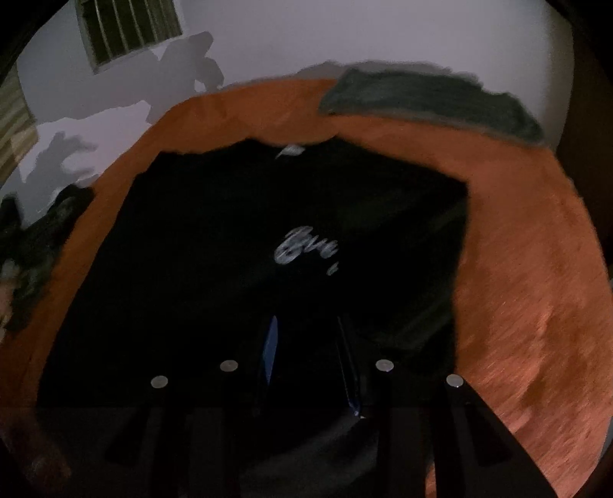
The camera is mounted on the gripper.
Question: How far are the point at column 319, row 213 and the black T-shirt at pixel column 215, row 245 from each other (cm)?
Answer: 12.0

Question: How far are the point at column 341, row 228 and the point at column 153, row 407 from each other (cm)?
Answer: 21.3

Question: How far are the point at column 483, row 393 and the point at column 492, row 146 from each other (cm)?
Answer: 44.6

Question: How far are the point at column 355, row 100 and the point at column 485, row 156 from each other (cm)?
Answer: 29.2

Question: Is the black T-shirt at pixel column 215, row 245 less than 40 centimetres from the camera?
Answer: yes

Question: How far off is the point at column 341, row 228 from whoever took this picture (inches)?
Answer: 9.1

